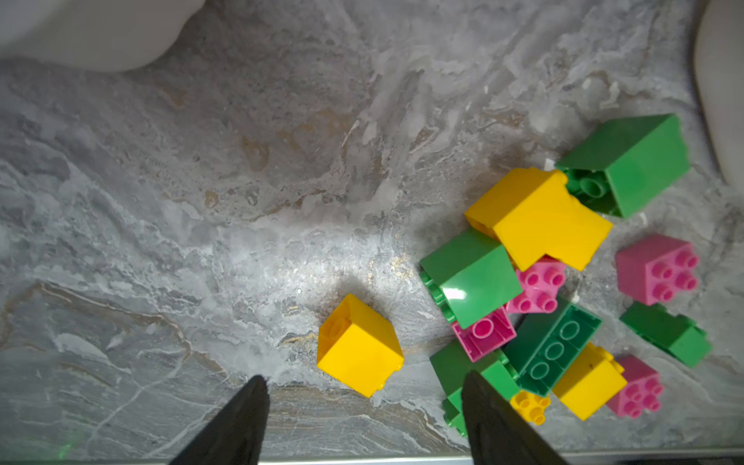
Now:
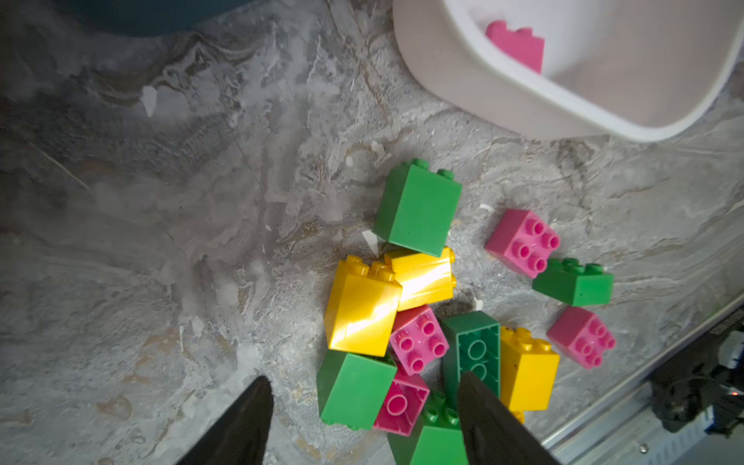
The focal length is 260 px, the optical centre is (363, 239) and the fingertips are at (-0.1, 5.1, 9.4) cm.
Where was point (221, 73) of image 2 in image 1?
out of view
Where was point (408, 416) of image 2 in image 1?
[481, 345]
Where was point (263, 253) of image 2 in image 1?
[465, 110]
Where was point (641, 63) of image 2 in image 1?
out of view
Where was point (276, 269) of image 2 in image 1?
[463, 134]
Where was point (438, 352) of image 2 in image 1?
[547, 307]
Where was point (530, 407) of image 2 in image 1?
[576, 409]
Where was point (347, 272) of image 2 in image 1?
[551, 175]
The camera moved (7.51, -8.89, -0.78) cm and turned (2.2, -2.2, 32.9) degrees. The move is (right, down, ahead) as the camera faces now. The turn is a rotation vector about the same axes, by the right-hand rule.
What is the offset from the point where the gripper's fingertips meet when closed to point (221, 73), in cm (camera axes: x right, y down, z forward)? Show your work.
Match in image 1: out of view, so can't triangulate
Depth by eye ≈ 13.1 cm
Right of the camera ≈ -7.2 cm
Down from the camera ≈ -7.9 cm
Offset = (right, down, depth) − fingertips = (-7.2, -7.9, 13.1) − (-0.1, 5.1, 9.4) = (-7.1, -13.0, 3.7) cm
Between the fingers? no
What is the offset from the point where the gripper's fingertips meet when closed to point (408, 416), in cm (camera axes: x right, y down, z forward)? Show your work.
Match in image 1: (481, 345)
Lens distortion: small
Corrected for the turn = (481, 345) rotated by (-2.2, 2.2, -32.9) degrees = (537, 271)
Disparity in y = 271 − 416 = -145 px
Pixels from centre = 271 − 239 = 32 px
Depth = (focal length × move down − pixels from centre × move ahead) ÷ disparity = (260 × (-8.89) − 32 × (-0.78)) ÷ (-145) = (-2311.4 − (-24.96)) ÷ (-145) = -2286.44 ÷ (-145) = 15.8 cm
Right of the camera ≈ 2.7 cm
Down from the camera ≈ 10.1 cm
Offset = (right, down, depth) − fingertips = (2.7, 10.1, 15.8) − (-0.1, 5.1, 9.4) = (2.8, 5.0, 6.4) cm
Between the fingers? no
